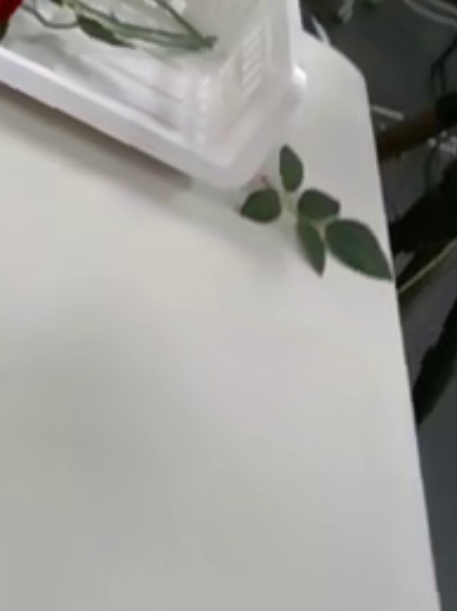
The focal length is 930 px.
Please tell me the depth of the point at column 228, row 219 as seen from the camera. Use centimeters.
74.2 centimeters
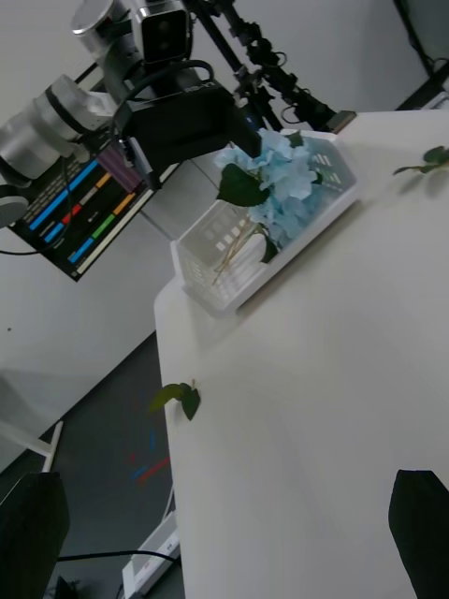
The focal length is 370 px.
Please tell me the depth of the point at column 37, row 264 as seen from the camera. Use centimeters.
236.9 centimeters
